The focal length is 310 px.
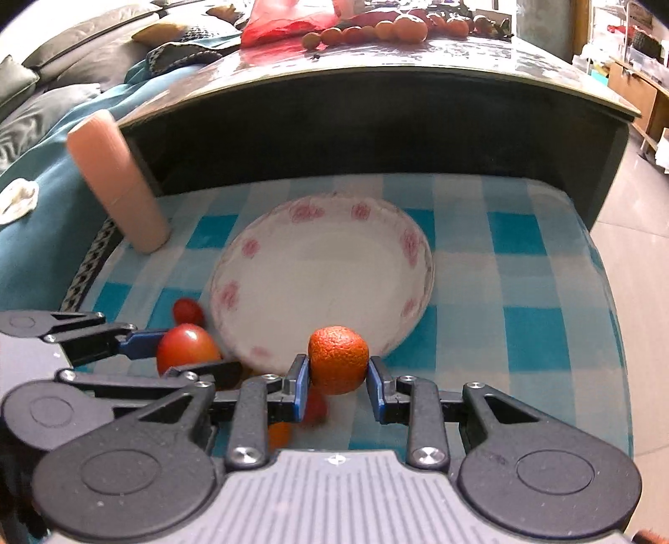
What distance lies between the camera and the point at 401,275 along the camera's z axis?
25.1 centimetres

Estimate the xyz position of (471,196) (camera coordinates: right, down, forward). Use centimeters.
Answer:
(14.6, -10.2, 30.2)

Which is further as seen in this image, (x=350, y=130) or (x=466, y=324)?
(x=350, y=130)

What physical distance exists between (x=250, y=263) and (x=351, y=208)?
0.11 metres

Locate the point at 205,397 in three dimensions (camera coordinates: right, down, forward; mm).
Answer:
(-38, 31, 82)

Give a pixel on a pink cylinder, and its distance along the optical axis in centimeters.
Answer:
[118, 184], 26.3 centimeters

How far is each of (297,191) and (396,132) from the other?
136 millimetres

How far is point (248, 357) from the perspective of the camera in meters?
0.21

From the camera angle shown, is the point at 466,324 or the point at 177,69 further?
the point at 177,69

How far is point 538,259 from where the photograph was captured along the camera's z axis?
0.811 ft

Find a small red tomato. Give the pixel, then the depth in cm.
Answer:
(188,309), 25.6 cm

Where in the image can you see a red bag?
(289, 21)

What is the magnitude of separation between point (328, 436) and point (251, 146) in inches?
12.48

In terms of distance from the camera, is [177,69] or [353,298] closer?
[353,298]

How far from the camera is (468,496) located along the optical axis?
0.04 metres

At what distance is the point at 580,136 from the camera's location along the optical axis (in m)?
0.23

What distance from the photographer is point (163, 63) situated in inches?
19.66

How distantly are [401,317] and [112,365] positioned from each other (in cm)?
29.0

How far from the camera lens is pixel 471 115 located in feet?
0.83

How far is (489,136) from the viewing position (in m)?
0.27
